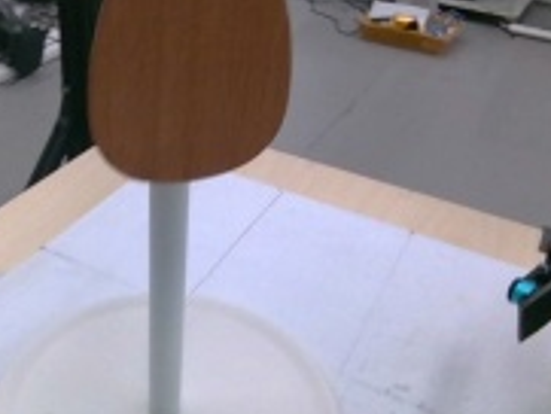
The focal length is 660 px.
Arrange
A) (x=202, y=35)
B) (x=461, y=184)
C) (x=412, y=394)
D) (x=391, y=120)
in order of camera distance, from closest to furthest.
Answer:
1. (x=202, y=35)
2. (x=412, y=394)
3. (x=461, y=184)
4. (x=391, y=120)

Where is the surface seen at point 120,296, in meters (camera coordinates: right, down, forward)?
(-0.112, 0.065, 0.467)

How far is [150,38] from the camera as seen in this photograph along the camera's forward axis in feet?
0.71

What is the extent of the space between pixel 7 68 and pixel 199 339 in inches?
84.87

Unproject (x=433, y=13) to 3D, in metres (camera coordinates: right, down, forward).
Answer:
(0.704, -0.877, 3.115)

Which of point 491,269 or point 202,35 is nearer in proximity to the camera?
point 202,35

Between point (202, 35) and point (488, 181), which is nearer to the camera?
point (202, 35)

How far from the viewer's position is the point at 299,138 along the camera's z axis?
6.916 ft

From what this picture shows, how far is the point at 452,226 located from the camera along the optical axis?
2.101 ft

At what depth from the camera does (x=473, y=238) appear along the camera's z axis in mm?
628

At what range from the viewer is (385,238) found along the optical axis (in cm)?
59.3

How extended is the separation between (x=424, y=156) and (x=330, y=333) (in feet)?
5.50

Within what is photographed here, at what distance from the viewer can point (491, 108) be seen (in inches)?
97.12

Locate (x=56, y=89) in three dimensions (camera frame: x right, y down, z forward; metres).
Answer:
(-0.773, -0.413, 2.252)

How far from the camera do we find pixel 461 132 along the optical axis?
225.8 centimetres

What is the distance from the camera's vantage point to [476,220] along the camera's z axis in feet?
2.16

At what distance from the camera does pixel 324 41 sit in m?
2.94

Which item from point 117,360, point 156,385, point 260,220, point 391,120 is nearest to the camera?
point 156,385

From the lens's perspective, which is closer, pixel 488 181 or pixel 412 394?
pixel 412 394

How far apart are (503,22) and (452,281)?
3.13 meters

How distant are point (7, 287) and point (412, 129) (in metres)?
1.90

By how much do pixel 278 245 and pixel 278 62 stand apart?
0.34 meters

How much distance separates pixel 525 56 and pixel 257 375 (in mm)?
2877
